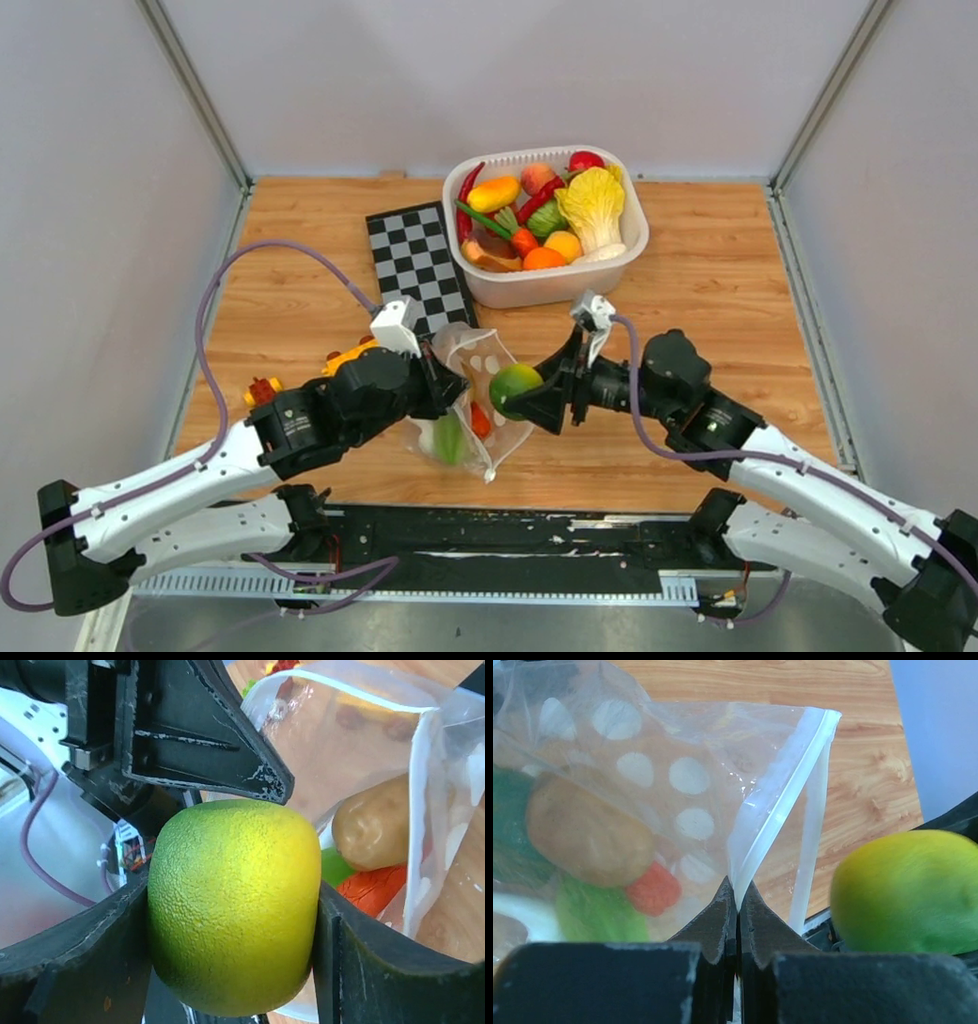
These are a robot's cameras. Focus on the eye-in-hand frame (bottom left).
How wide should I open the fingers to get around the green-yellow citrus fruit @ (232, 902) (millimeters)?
I'd put it at 47 mm.
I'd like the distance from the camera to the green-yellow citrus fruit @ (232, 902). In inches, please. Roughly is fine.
Maybe 4 in.
